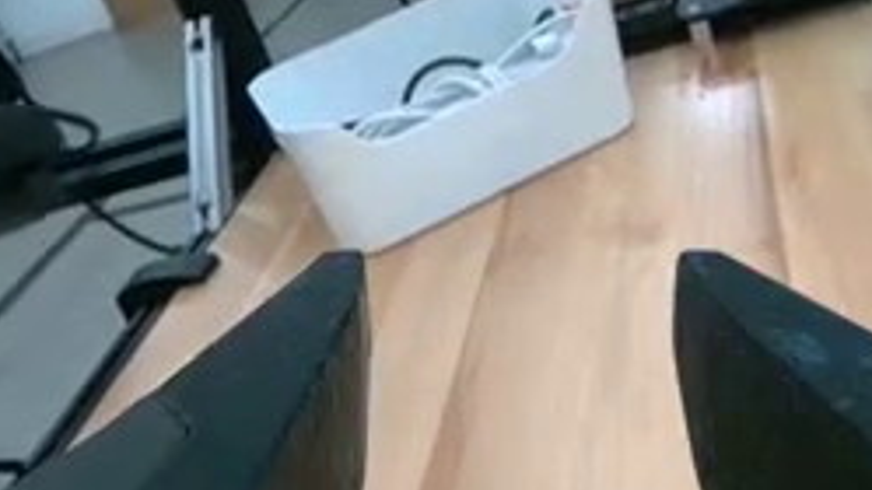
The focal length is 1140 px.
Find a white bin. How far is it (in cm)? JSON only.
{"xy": [393, 183], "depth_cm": 58.1}
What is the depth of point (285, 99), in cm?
67.8
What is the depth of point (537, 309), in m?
0.493
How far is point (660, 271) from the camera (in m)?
0.487
